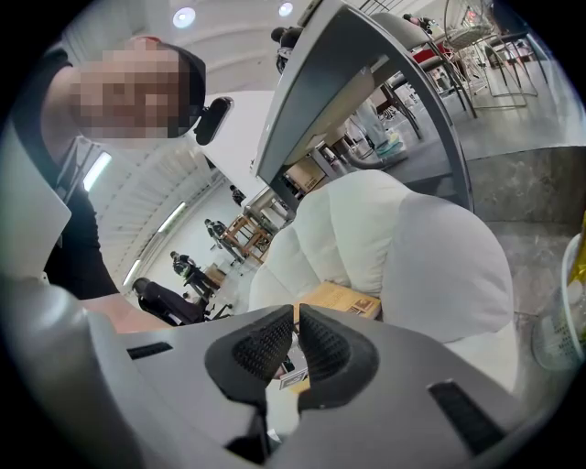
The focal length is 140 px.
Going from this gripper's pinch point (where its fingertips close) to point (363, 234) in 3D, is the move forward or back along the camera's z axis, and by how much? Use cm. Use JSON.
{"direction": "forward", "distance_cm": 21.2}

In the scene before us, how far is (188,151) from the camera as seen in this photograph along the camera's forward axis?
2.524 m

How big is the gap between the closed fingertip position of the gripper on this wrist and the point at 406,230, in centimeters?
24.6

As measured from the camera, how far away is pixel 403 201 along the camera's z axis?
0.244 m

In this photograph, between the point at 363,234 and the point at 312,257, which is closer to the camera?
the point at 363,234

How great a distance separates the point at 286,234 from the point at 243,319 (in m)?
0.550

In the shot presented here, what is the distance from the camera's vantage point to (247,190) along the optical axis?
200.2 centimetres

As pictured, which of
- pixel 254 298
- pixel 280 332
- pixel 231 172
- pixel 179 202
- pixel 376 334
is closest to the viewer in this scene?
pixel 376 334

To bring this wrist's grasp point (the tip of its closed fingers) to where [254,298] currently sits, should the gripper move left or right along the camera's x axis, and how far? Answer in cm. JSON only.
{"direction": "left", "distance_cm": 20.8}

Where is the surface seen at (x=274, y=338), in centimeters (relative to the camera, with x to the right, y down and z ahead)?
(-1.5, 6.9, 7.9)

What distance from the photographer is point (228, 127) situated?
6.678 ft

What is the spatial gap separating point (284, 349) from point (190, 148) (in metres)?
3.759

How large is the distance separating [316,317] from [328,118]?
41.9 centimetres

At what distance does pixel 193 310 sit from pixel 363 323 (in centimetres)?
182.1

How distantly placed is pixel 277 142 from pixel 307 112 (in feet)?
0.566

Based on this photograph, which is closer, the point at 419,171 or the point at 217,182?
the point at 419,171

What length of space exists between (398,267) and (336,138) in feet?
1.549

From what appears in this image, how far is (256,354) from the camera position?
0.065m

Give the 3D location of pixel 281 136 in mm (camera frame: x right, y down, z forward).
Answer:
(-46, -300, 369)

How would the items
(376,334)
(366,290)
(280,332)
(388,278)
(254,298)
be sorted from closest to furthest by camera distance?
(376,334) → (280,332) → (388,278) → (366,290) → (254,298)

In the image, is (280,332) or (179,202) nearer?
(280,332)

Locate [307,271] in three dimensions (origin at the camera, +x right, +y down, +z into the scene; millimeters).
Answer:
(44, 151, 560)

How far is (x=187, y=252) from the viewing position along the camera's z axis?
3954 millimetres

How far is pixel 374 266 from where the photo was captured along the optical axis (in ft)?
1.040

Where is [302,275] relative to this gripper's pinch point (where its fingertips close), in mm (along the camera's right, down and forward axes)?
(32, 115, 461)

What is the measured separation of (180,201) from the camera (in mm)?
3574

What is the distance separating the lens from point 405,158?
0.383 metres
